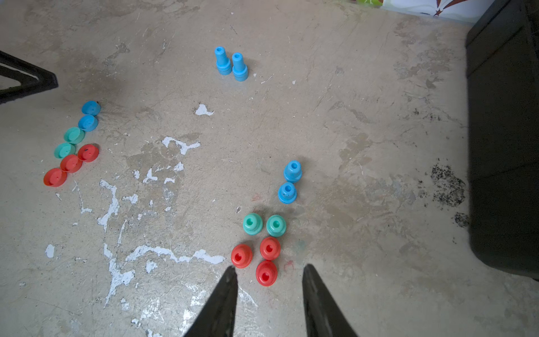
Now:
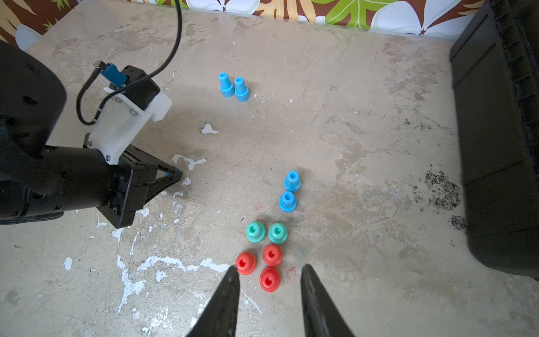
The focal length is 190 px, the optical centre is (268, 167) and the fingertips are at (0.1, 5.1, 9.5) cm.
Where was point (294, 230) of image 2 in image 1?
[293, 223]
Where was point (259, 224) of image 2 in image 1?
[256, 216]
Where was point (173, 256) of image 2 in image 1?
[164, 246]
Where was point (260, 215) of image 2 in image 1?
[258, 205]
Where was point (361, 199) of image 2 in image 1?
[364, 192]
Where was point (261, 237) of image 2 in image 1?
[258, 229]
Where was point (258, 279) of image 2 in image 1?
[254, 273]
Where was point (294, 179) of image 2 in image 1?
[295, 169]
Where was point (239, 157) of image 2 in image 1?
[236, 142]
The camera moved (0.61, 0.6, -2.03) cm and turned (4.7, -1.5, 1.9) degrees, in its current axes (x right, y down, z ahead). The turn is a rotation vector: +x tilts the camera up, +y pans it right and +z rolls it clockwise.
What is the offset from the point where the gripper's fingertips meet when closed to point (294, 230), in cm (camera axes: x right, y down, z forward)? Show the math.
In image 1: (293, 223)
Lens distortion: small
Without the rotation = (293, 223) rotated by (-4.7, 1.5, -1.9) degrees = (301, 240)
Shift in y = 240 - 230 = 10 px
Pixels from centre = 240 - 167 = 73 px
Depth = (focal length · move down - pixels from centre · move ahead) / shift = (190 · 0.6 - 73 · (-2.03)) / 10 = (114 - (-148.19)) / 10 = 262.19 / 10 = 26.2 cm
Right of the camera ≈ 3.6 cm
Down from the camera ≈ 8.2 cm
From the fingertips = (right, down, depth) - fingertips = (3.6, 8.2, 26.2) - (0.1, 5.1, 9.5) = (3.5, 3.1, 16.7) cm
Is that point where the fingertips would close? no
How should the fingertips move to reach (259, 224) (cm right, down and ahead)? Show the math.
In image 1: (256, 216)
Lens distortion: small
Without the rotation = (256, 216) rotated by (-4.7, 1.5, -1.9) degrees = (263, 233)
Shift in y = 233 - 224 = 9 px, too small to triangulate
Estimated depth ≈ 24.9 cm
Right of the camera ≈ -1.2 cm
Down from the camera ≈ 7.0 cm
From the fingertips = (right, down, depth) - fingertips = (-1.2, 7.0, 24.9) - (0.1, 5.1, 9.5) = (-1.3, 1.9, 15.4) cm
Is that point where the fingertips would close? no
